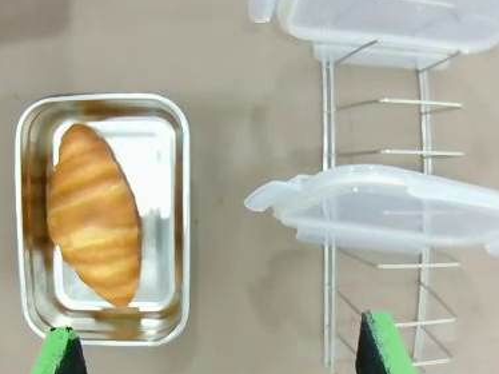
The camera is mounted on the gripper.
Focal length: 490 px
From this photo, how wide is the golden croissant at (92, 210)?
My estimate is 70 mm.
